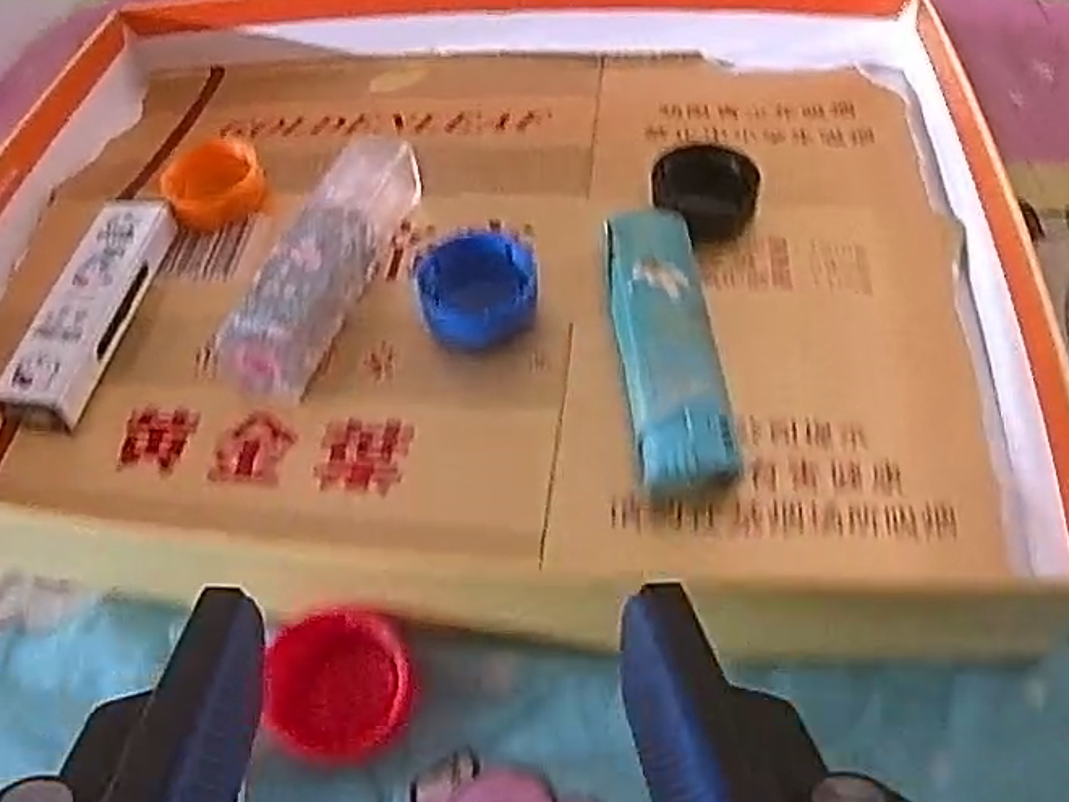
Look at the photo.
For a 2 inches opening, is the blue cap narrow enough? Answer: yes
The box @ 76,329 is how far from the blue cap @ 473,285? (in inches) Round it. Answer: 4 inches
